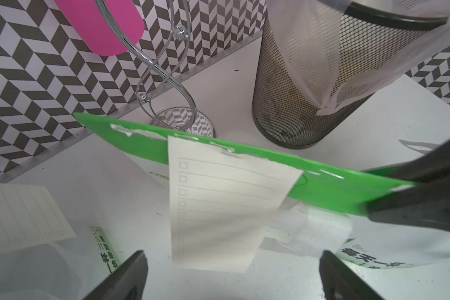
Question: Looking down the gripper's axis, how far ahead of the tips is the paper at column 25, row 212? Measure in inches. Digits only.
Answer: 2.3

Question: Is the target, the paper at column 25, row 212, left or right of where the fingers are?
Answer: left

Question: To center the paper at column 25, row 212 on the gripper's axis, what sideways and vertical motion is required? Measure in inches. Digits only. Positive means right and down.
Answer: (-6.7, 1.2)

